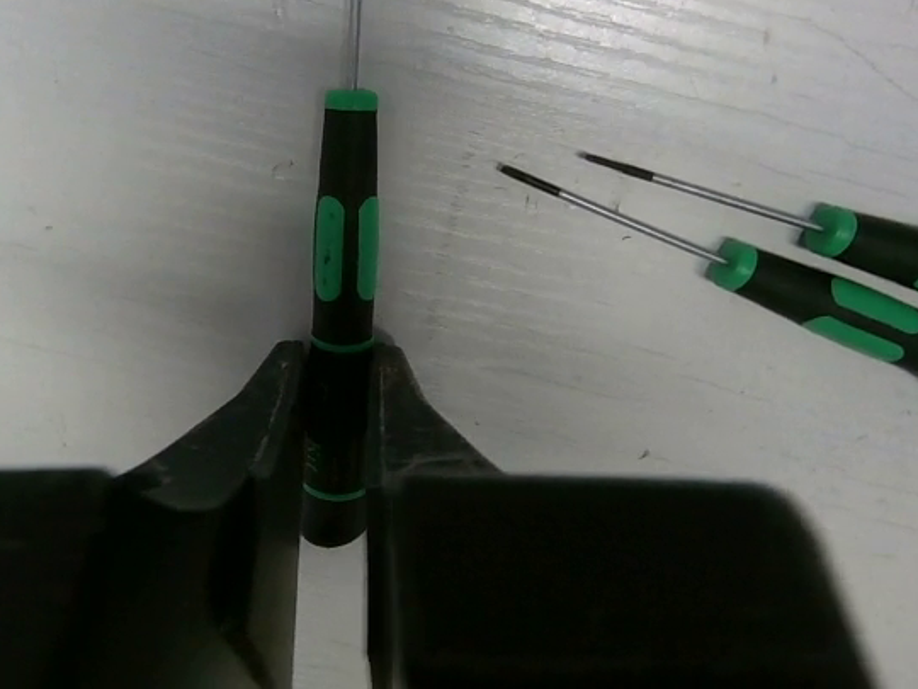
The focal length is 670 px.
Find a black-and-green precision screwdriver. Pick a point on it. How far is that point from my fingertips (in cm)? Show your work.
Where the fingertips would meet: at (342, 362), depth ≈ 14.9 cm
Black-and-green precision screwdriver: at (347, 211), depth ≈ 12.6 cm
Forward = object depth - fingertip depth = 12.6 - 14.9 = -2.3 cm
Right of the fingertips ≈ 0.2 cm
Down from the fingertips ≈ -3.1 cm
Distance = √(forward² + right² + down²) = √((-2.3)² + 0.2² + (-3.1)²) = 3.9 cm
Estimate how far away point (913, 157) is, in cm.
12.7
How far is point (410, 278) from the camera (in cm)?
14.1
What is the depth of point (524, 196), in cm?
13.3
